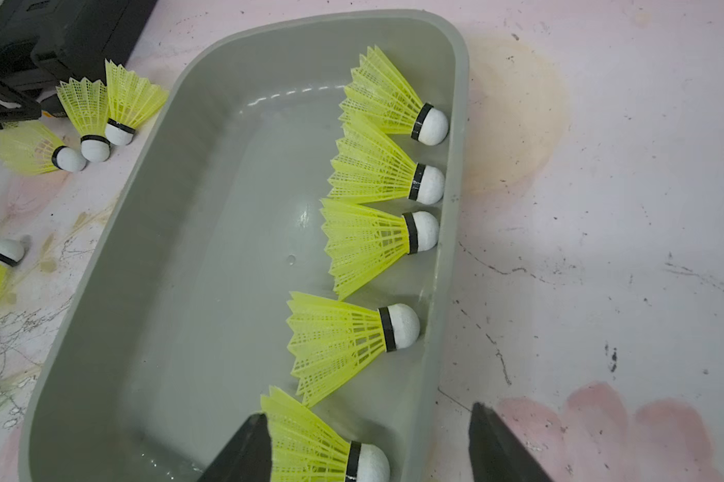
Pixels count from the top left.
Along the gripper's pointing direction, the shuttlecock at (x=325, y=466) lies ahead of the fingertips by 2.0 in.
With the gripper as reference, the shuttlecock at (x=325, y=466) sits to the left.
